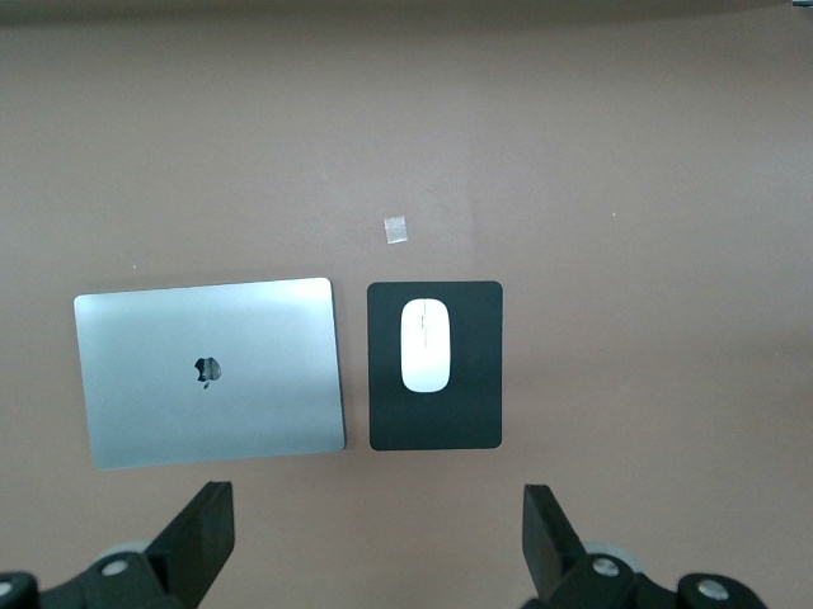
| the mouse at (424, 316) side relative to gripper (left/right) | right |
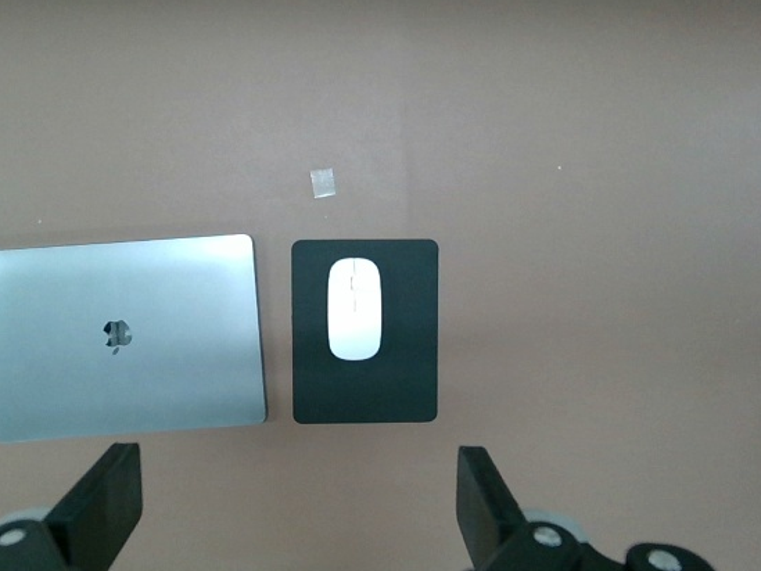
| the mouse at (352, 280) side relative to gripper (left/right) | right |
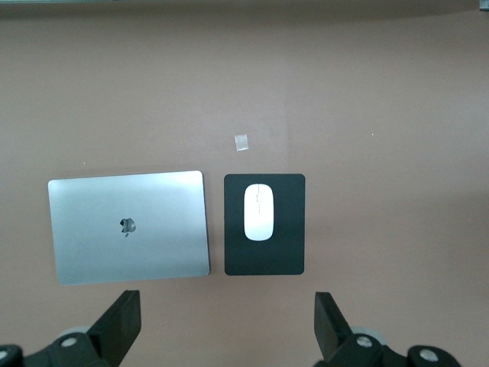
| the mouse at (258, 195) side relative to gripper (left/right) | right |
